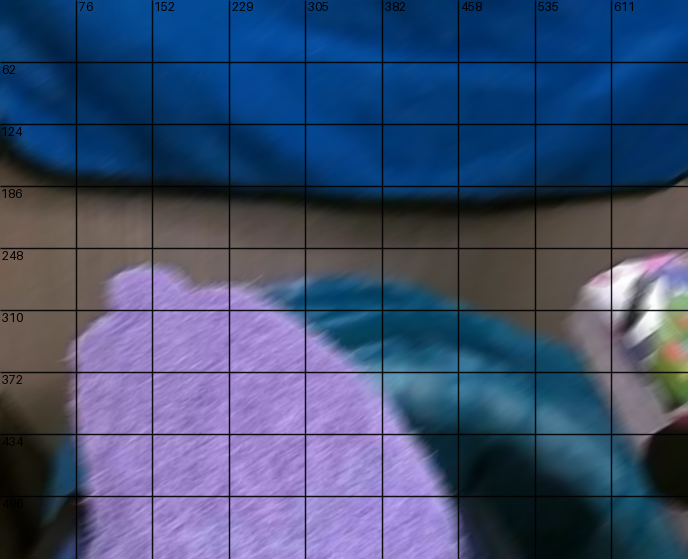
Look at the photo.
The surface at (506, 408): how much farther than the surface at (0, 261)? The surface at (506, 408) is more remote from the camera than the surface at (0, 261) by 6.2 centimeters.
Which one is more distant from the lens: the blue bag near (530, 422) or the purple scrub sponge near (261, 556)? Out of the blue bag near (530, 422) and the purple scrub sponge near (261, 556), the one further from the camera is the blue bag.
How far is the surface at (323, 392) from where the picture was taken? From where the picture was taken, the surface at (323, 392) is about 11.6 centimeters away.
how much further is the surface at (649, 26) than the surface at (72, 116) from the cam The surface at (649, 26) is more remote from the camera than the surface at (72, 116) by 5.9 centimeters.
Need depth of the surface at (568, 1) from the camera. The surface at (568, 1) sits 23.8 centimeters from the camera.
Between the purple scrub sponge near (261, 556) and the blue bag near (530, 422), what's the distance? Straight-line distance, the purple scrub sponge near (261, 556) to the blue bag near (530, 422): 22.2 centimeters.
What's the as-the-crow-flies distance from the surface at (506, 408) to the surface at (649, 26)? distance from the surface at (506, 408) to the surface at (649, 26) is roughly 19.5 centimeters
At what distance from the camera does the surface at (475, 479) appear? The estimated depth of the surface at (475, 479) from the camera is 30.3 centimeters.
